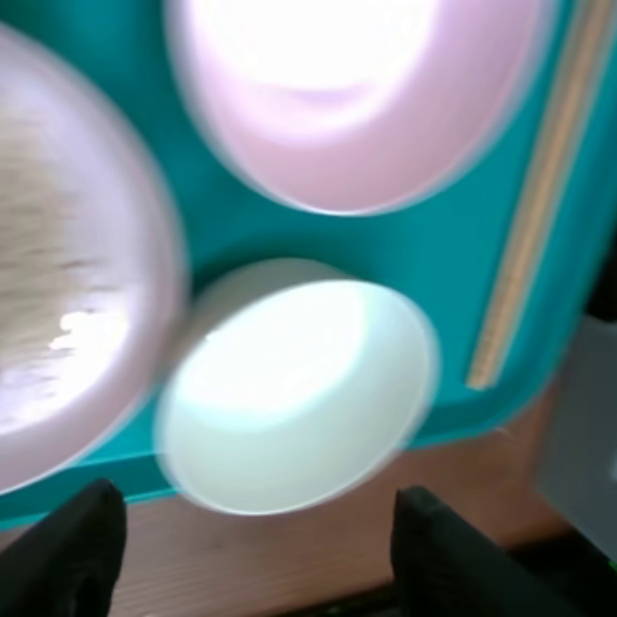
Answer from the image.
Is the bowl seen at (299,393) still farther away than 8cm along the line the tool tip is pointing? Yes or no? yes
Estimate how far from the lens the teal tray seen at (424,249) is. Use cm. 26.6
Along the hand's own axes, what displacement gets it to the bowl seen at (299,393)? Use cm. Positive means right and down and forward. (2.0, 8.8, 16.3)
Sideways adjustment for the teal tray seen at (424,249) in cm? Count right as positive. 7.8
